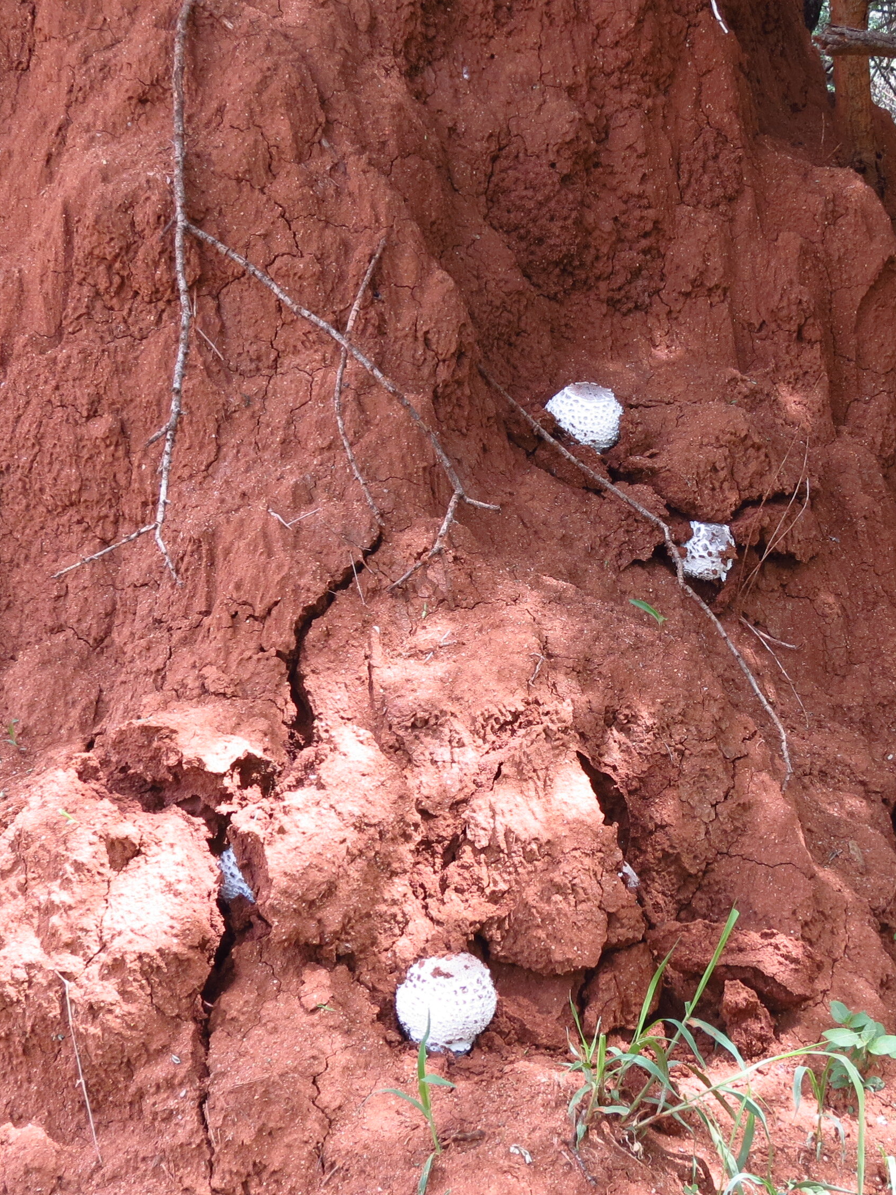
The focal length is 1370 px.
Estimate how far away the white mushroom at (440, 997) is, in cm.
240.8
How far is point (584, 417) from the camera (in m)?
3.27
